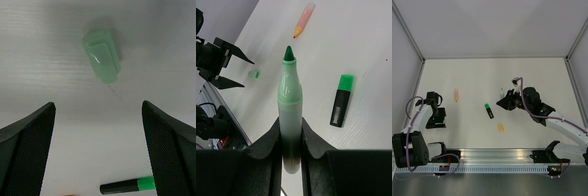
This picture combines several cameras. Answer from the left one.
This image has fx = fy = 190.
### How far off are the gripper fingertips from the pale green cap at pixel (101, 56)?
About 1.5in.

